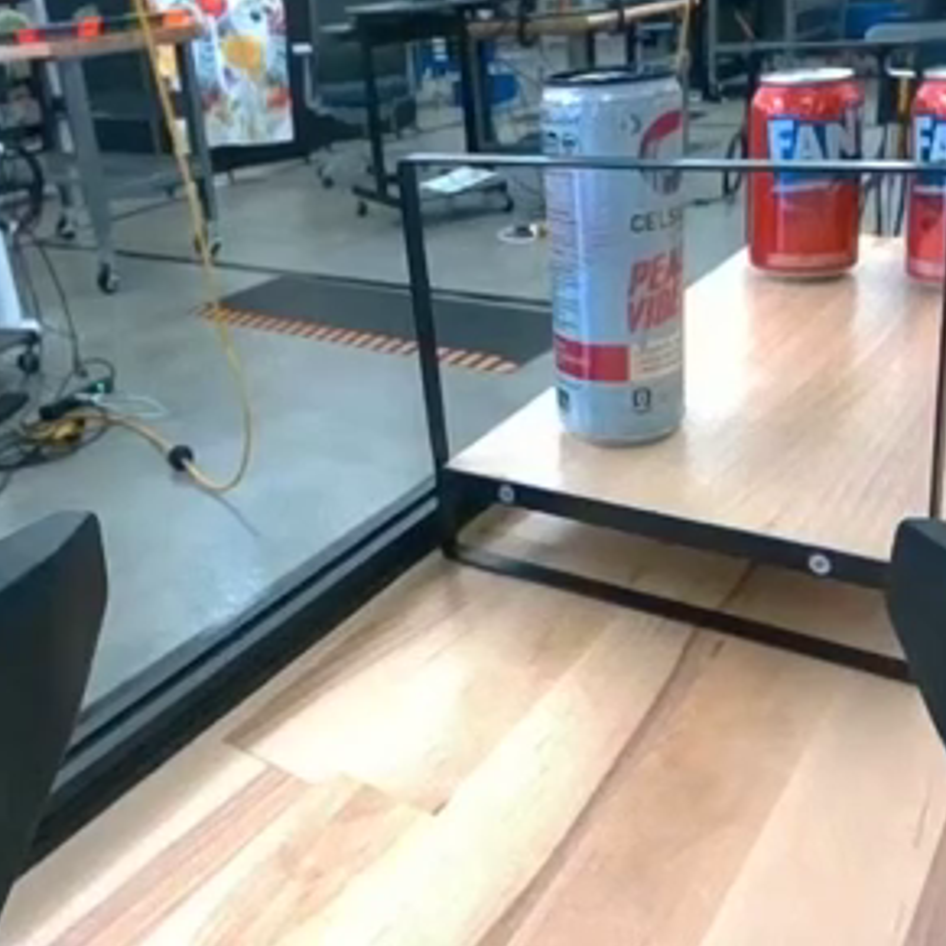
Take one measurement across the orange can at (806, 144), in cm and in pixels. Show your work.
True size ~ 12.0 cm
Edge pixels: (803, 275), (808, 70)
Size in the image = sqrt((808 - 803)**2 + (275 - 70)**2) = 205 px
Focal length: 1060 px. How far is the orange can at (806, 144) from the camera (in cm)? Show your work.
Distance from the camera = focal length * true size / size in the image = 1060 * 12.0 / 205 = 62.0 cm
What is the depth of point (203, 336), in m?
3.47
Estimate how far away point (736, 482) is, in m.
0.42
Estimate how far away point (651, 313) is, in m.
0.44
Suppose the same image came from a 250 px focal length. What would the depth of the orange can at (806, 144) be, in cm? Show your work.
Distance from the camera = focal length * true size / size in the image = 250 * 12.0 / 205 = 14.6 cm
